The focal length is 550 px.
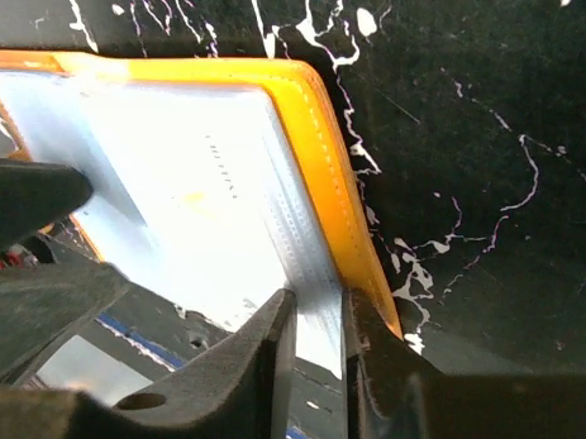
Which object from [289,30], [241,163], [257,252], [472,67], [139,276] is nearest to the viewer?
[472,67]

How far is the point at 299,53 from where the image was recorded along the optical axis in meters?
0.112

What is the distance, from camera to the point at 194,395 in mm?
76

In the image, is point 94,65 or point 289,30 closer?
point 289,30

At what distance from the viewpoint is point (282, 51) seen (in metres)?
0.115

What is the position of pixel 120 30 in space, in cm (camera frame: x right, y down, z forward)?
(-4.3, -4.8, 14.5)

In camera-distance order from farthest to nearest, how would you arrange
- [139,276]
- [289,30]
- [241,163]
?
[139,276]
[241,163]
[289,30]

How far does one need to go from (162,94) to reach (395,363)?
0.276 feet

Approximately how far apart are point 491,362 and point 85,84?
0.439 ft

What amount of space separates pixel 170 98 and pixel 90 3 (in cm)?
3.8

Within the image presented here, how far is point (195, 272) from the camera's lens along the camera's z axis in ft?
0.613

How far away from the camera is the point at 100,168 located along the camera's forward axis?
0.193m

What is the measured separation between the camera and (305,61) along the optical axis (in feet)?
0.368

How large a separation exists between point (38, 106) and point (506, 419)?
0.190m

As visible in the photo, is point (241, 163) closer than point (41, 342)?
Yes

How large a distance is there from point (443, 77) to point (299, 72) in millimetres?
29

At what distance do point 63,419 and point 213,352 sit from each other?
6.5cm

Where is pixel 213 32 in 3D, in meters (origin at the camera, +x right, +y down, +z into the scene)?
(-0.017, -0.041, 0.124)

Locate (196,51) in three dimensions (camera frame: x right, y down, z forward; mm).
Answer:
(-22, -39, 132)

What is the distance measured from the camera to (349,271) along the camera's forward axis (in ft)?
0.457

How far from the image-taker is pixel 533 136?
3.56 inches

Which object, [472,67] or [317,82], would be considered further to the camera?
[317,82]

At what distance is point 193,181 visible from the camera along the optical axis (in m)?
0.148
